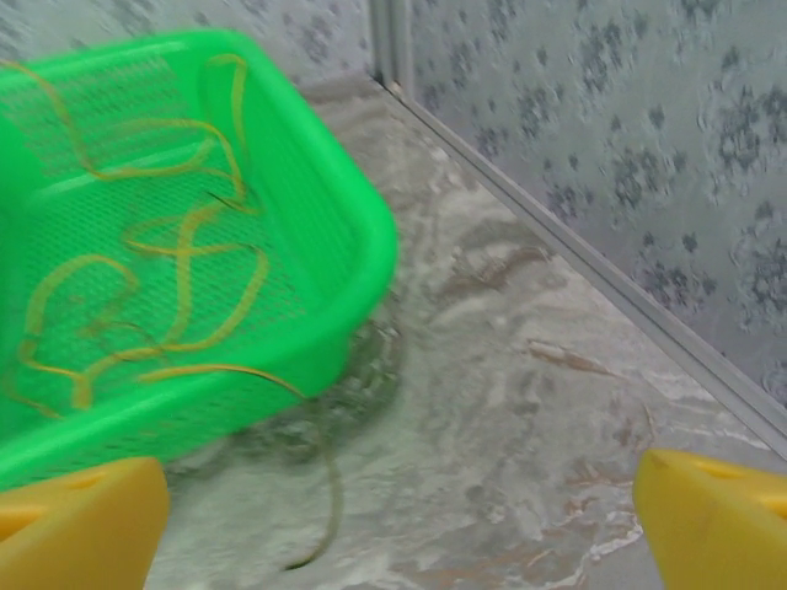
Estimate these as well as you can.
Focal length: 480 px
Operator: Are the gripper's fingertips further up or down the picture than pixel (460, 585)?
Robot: In the picture, the gripper's fingertips appear further up.
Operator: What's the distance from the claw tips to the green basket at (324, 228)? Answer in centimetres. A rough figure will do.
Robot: Around 21 cm to the green basket at (324, 228).
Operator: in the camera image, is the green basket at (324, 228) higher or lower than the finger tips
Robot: The green basket at (324, 228) is higher in the camera image.
